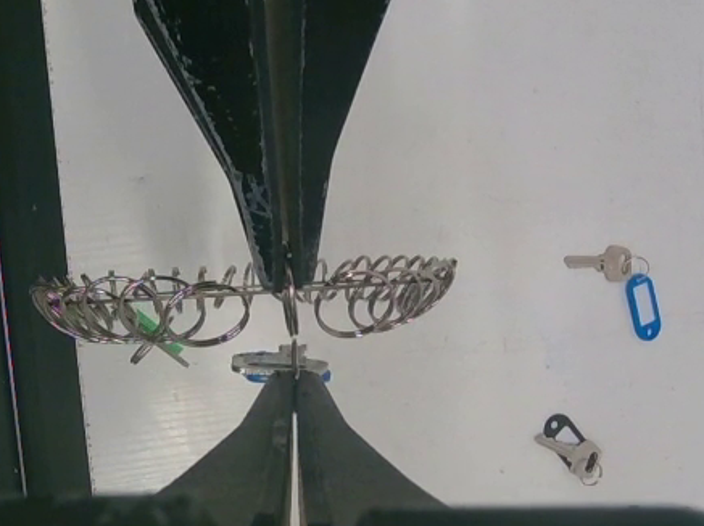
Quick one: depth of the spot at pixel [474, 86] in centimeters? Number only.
42.2

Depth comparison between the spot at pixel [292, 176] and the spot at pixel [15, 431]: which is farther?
spot at pixel [15, 431]

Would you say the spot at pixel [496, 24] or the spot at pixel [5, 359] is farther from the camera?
spot at pixel [496, 24]

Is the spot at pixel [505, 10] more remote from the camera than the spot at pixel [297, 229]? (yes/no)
Yes.

